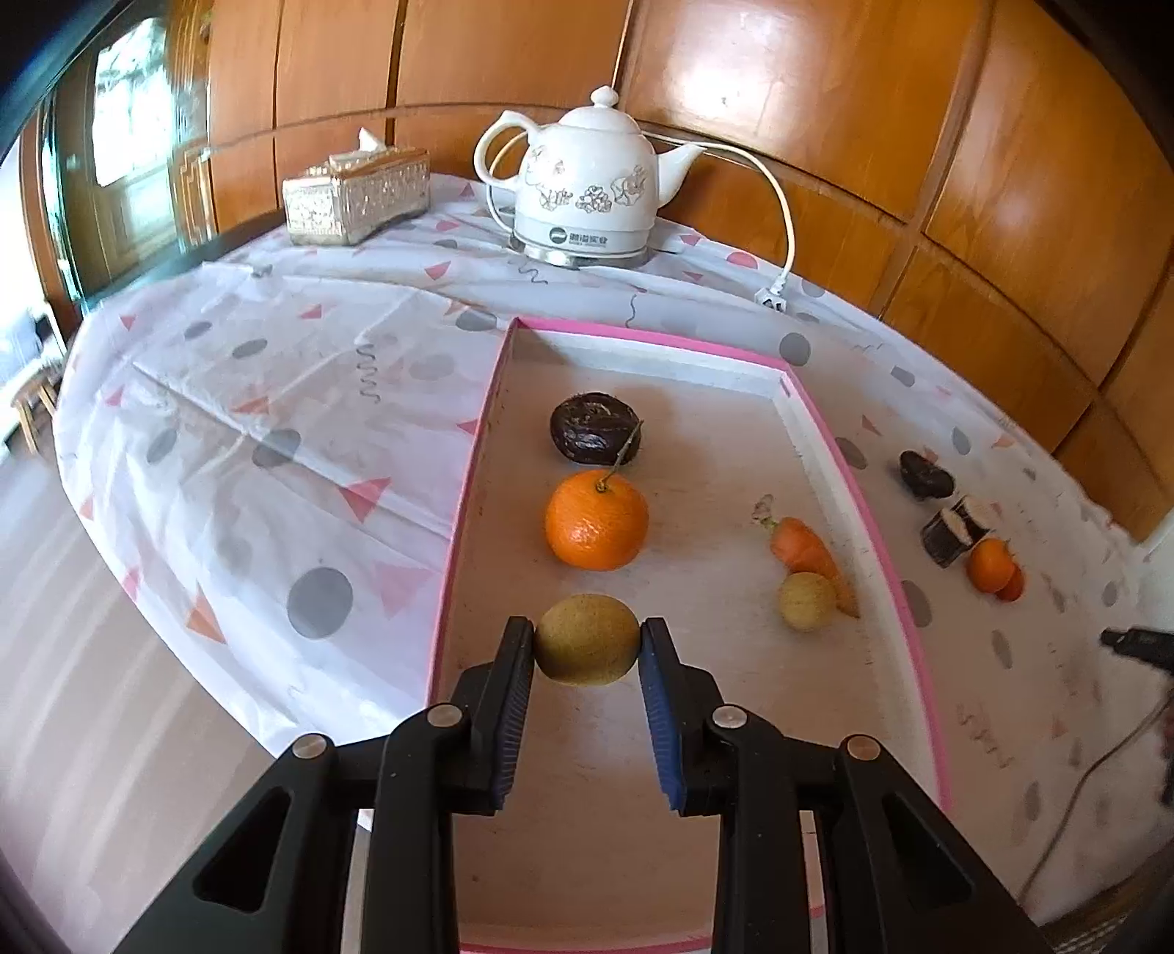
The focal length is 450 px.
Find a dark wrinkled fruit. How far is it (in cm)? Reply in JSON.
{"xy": [596, 428], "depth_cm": 20.8}
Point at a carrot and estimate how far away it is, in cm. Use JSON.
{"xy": [808, 549], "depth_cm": 18.9}
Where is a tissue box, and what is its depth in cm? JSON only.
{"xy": [356, 193], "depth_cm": 36.6}
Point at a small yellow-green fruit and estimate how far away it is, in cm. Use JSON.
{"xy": [806, 602], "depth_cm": 16.8}
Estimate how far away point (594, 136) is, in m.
0.316
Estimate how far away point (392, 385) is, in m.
0.248
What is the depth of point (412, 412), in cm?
23.4
